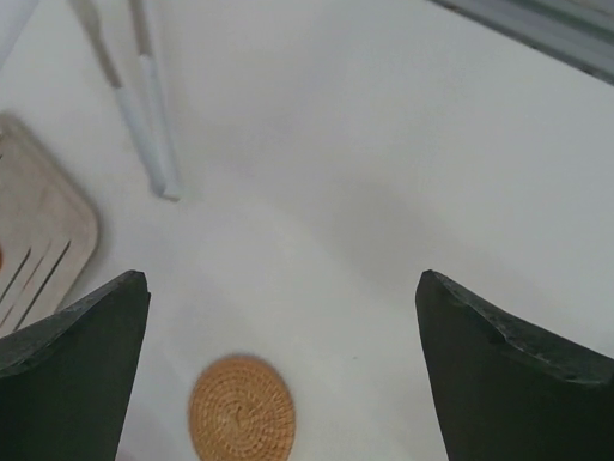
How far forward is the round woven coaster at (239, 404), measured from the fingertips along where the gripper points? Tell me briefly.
Close to 2.5 in.
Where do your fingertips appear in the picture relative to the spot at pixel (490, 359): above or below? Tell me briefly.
In the picture, the fingertips are above the spot at pixel (490, 359).
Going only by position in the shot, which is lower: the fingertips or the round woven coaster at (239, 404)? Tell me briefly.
In the shot, the round woven coaster at (239, 404) appears lower than the fingertips.
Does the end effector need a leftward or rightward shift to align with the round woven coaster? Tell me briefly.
For the round woven coaster, it's left.
